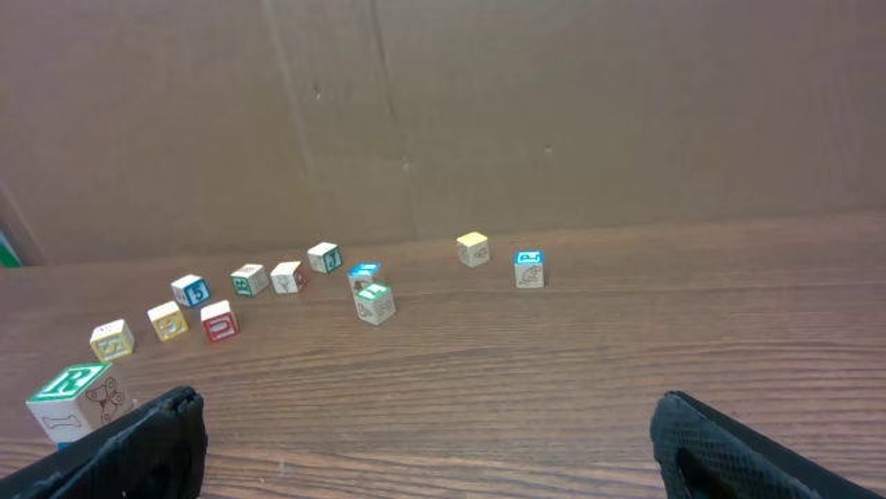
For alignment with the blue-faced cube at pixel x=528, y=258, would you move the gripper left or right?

Right

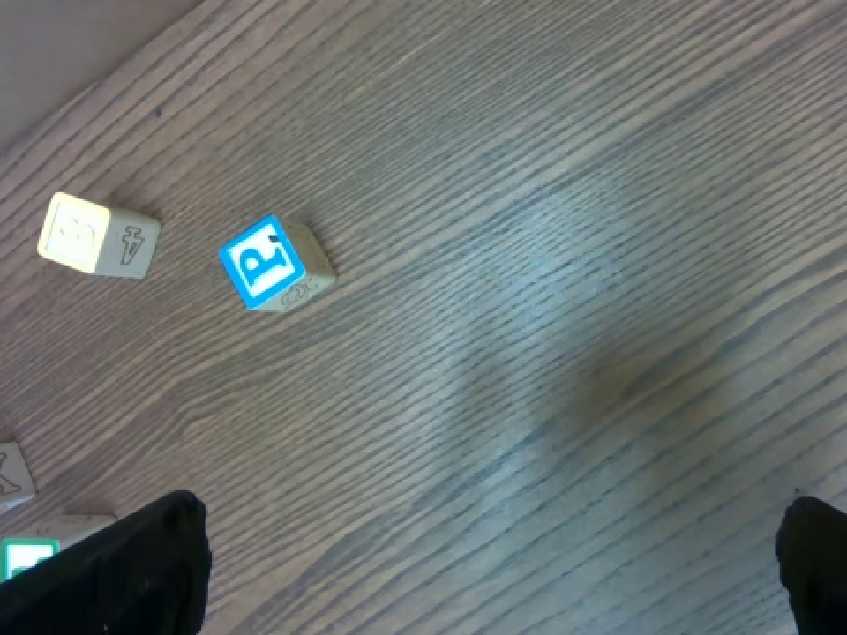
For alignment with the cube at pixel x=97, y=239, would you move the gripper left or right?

Left

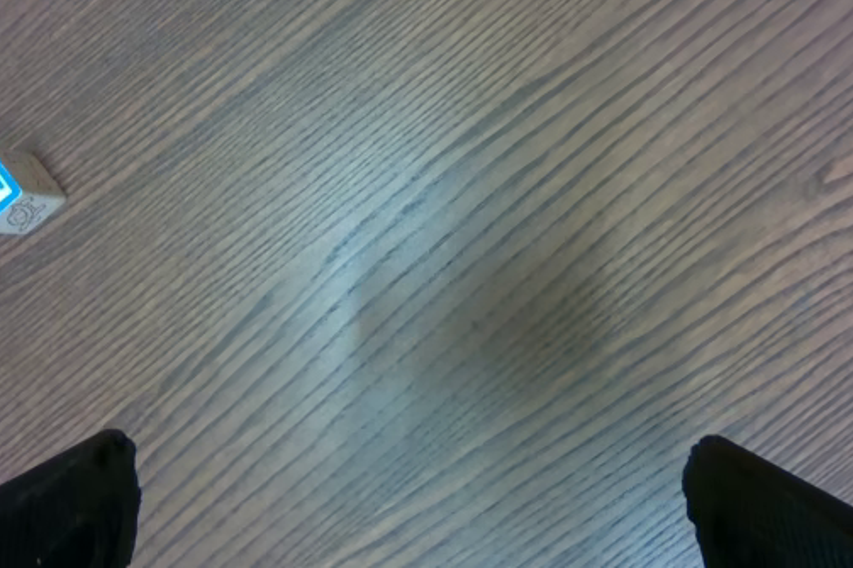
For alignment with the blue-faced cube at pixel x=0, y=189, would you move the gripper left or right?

Left

